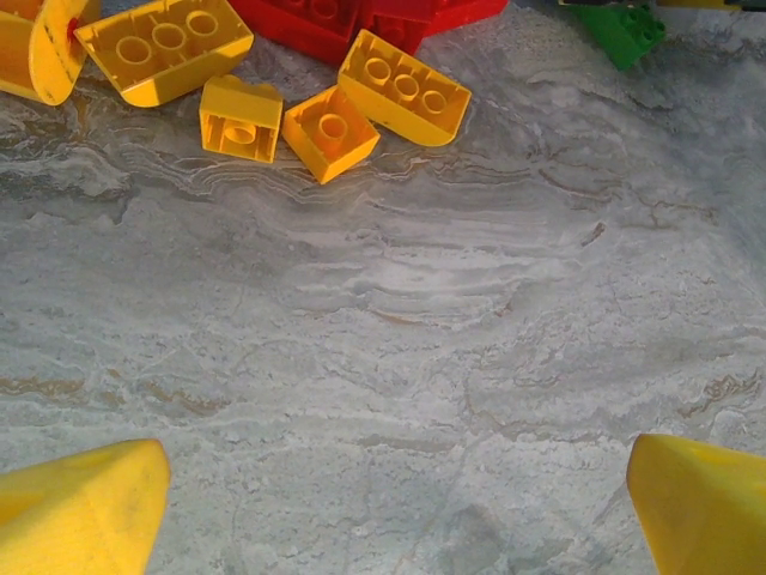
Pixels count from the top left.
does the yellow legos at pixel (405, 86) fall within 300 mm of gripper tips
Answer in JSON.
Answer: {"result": true}
